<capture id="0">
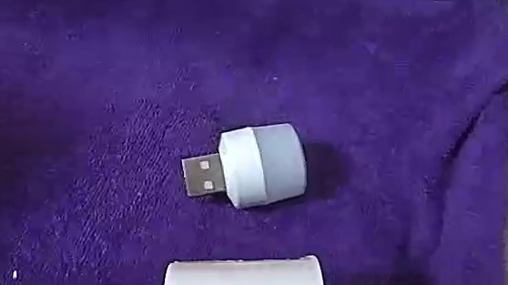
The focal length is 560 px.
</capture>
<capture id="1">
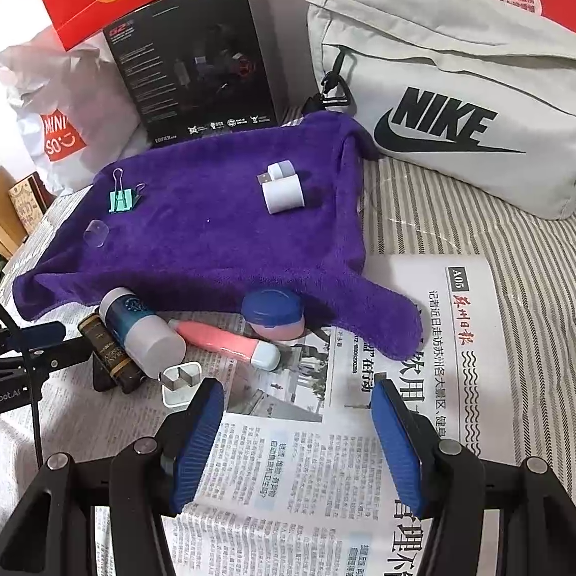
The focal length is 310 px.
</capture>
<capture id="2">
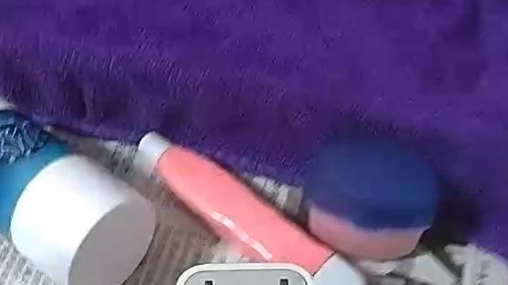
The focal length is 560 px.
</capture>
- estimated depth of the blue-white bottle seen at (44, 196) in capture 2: 14.6 centimeters
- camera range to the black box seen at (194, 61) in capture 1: 29.7 centimeters
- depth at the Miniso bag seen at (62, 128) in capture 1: 28.9 centimeters
